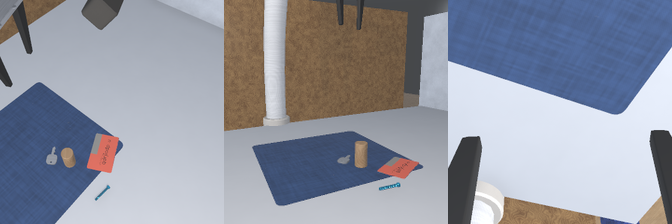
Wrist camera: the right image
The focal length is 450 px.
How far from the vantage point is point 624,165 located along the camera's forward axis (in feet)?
1.89

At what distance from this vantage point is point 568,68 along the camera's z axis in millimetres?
466

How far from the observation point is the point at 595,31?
43.7 cm

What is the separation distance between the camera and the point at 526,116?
0.51 m

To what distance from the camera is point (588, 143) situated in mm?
545

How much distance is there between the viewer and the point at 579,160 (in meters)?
0.56

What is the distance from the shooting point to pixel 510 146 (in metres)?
0.54
